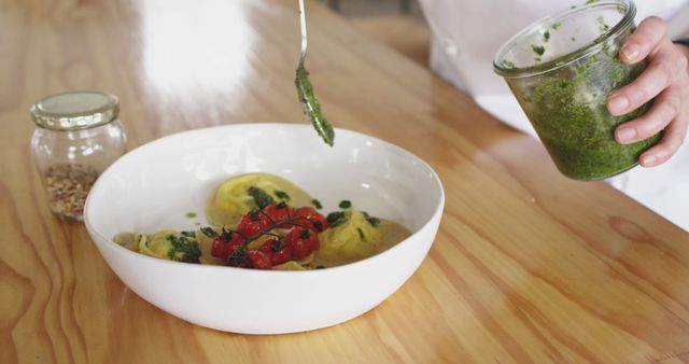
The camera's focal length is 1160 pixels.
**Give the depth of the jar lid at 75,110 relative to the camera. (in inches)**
Approx. 33.5 in

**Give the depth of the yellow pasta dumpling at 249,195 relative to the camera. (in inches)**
Approx. 33.7 in

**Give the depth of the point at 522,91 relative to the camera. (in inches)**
Approx. 31.6 in

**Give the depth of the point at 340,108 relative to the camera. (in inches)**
Approx. 42.8 in

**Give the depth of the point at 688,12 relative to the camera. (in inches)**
Approx. 39.1 in

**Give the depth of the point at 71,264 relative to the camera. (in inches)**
Approx. 32.2 in

